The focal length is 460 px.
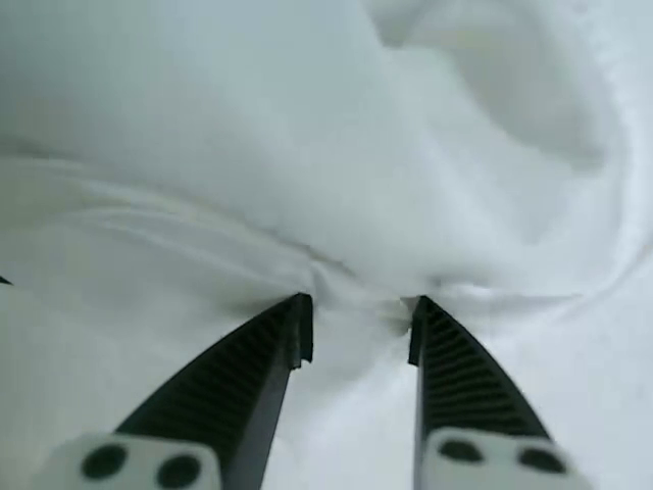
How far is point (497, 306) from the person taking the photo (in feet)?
0.421

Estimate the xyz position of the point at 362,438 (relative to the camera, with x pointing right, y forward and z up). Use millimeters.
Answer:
(8, 145, -61)

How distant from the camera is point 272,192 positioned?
118 millimetres

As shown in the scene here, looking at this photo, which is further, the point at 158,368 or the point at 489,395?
the point at 158,368

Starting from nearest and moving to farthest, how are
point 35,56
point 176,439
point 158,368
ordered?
point 176,439
point 35,56
point 158,368

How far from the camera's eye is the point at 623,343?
13.1 cm

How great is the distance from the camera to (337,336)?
132 mm

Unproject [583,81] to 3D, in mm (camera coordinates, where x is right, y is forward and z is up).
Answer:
(56, 105, 37)

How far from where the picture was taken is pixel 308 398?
0.460ft

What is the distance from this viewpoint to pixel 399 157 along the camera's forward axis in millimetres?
114

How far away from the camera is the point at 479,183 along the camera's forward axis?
11.7cm

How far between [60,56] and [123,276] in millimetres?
56

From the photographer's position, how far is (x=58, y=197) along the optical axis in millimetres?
117

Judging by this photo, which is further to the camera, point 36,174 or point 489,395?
point 36,174

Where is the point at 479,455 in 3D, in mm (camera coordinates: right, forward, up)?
(23, 76, -34)

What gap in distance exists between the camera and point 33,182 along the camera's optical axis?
115mm

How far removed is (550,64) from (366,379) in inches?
3.77

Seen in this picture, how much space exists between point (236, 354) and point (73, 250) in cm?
5.5

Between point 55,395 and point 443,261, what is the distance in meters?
0.123

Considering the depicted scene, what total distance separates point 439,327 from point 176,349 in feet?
0.247

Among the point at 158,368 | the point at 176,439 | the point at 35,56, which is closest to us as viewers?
the point at 176,439

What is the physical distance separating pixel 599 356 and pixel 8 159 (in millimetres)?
166
